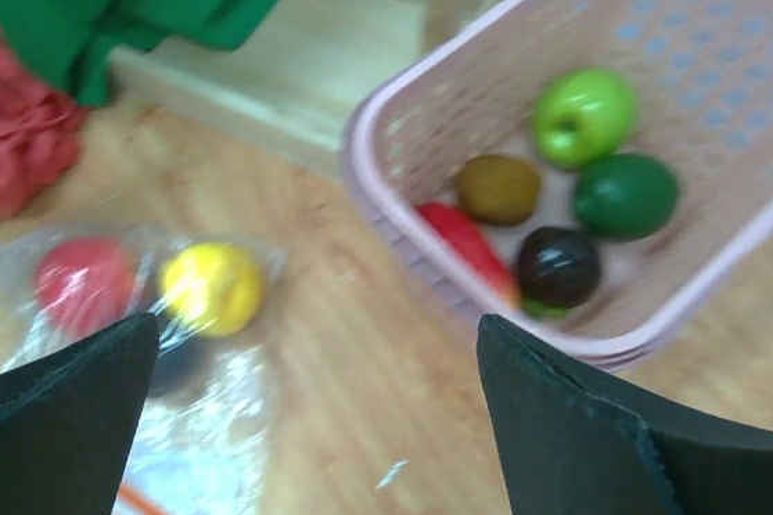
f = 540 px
If I flick the dark purple fruit located at (557, 265) sideways toward whichever left-or-right border of the image is closest, does it go right or left?
right
If the dark purple fruit located at (557, 265) were knocked straight sideways toward the closer of the photo's left and right edges, which edge would it head for, right or left?
right
Would a block dropped immediately to the image-right of the yellow fruit located at (212, 285) crowd the space between the yellow fruit located at (212, 285) and the red fruit located at (449, 222)?
yes
If the gripper was sweeping rightward in the camera view to line up with the red fruit located at (449, 222) and stopped now, which describes its error, stopped short or overshot?
stopped short
